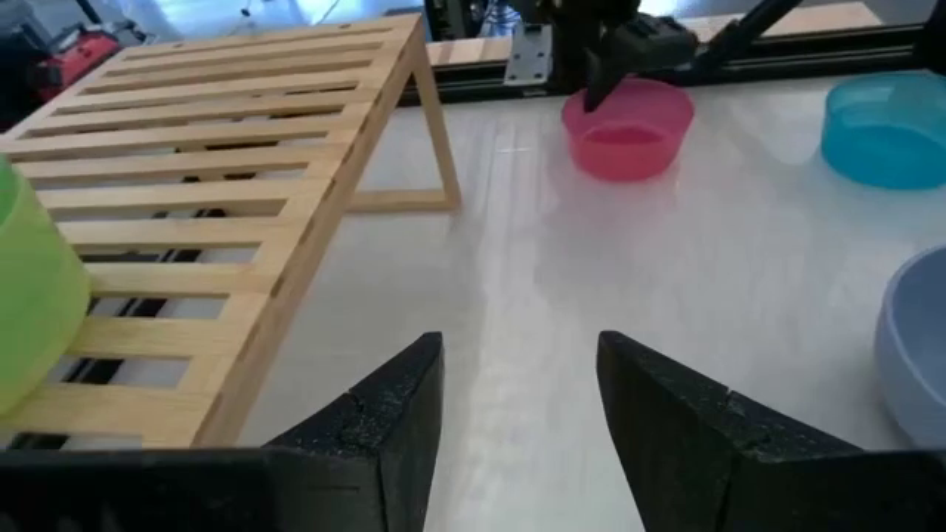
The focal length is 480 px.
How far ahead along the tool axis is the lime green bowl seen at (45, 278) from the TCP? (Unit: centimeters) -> Roughly 3.6 cm.
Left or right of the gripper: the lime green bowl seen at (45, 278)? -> Hmm, left.
